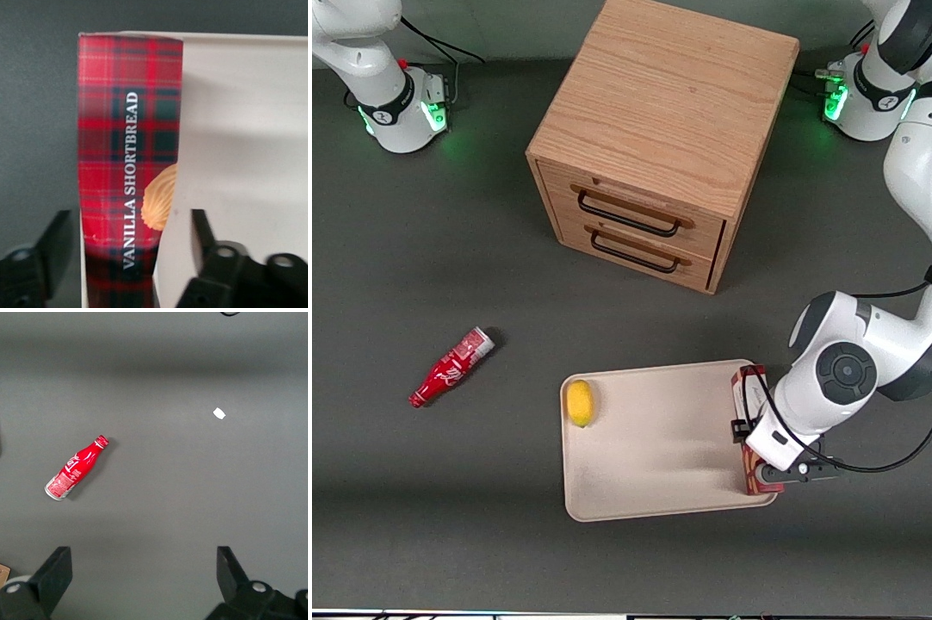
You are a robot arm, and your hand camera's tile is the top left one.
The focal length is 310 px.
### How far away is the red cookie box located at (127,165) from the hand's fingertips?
6.3 cm

